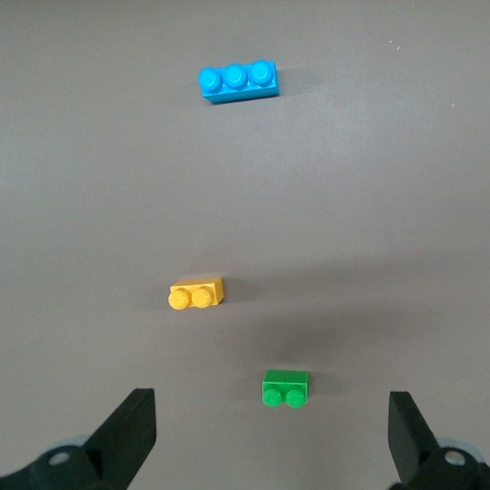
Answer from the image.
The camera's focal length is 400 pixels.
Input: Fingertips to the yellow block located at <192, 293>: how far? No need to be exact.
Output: About 39 centimeters from the yellow block located at <192, 293>.
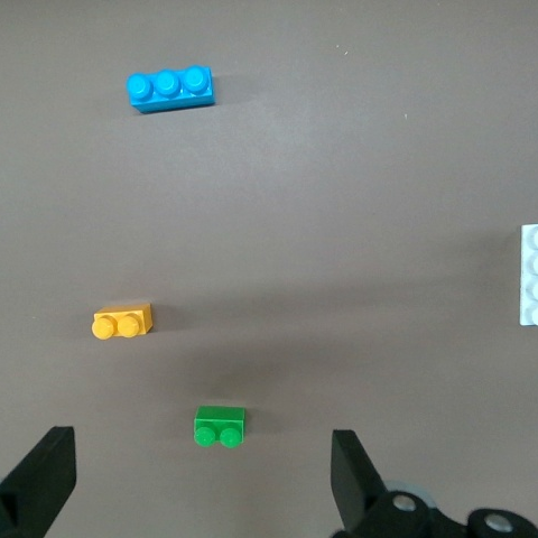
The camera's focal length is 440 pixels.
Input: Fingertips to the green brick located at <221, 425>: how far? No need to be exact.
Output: About 40 centimeters from the green brick located at <221, 425>.
